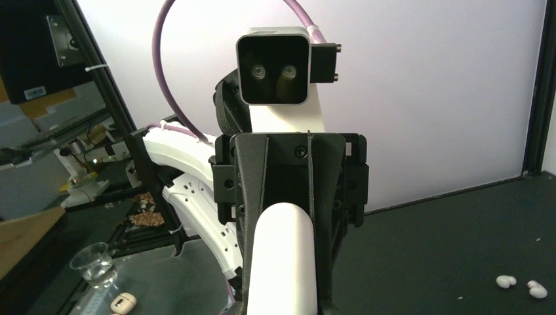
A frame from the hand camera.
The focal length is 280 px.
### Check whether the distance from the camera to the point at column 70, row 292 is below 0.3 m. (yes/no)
no

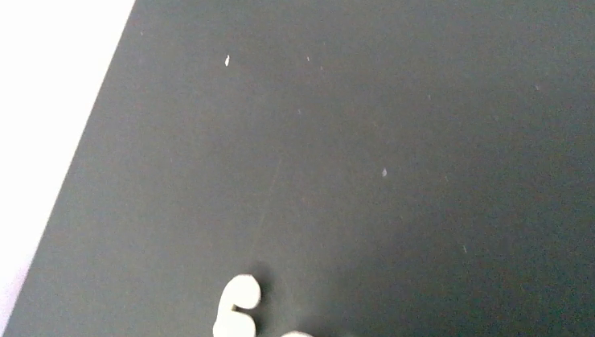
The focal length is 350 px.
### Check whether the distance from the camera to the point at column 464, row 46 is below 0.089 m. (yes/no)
no

